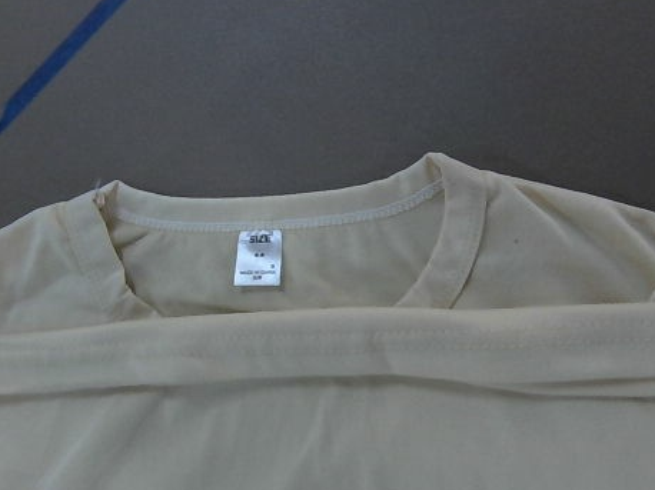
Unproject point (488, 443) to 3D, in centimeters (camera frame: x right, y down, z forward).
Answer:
(6.6, 8.1, 26.6)

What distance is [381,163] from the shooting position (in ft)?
0.96

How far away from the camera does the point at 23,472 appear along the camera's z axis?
312 millimetres

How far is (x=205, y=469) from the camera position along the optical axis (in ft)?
0.96

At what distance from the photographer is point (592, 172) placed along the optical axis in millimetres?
271

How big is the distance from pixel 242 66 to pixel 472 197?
124mm

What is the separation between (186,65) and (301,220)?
0.312 feet

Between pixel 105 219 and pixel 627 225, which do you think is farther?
pixel 105 219

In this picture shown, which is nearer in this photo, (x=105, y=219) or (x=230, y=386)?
(x=230, y=386)

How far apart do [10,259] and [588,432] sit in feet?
0.89

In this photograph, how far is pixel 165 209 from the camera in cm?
31.1

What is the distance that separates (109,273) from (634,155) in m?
0.24

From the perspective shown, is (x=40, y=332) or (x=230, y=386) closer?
(x=230, y=386)

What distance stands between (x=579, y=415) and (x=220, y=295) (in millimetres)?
161

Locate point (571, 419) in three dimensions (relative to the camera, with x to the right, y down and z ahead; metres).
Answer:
(0.098, 0.070, 0.260)

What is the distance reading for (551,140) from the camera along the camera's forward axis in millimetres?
277

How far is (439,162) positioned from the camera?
279 millimetres

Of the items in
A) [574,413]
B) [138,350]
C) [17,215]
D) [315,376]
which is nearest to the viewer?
[574,413]

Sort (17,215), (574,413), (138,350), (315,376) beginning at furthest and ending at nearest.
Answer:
(17,215) > (138,350) > (315,376) > (574,413)

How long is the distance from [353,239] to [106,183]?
123 mm

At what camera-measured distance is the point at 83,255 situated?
317 millimetres

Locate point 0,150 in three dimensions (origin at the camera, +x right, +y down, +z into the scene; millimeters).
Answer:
(-160, -46, 335)

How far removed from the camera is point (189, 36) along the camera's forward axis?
0.32 m
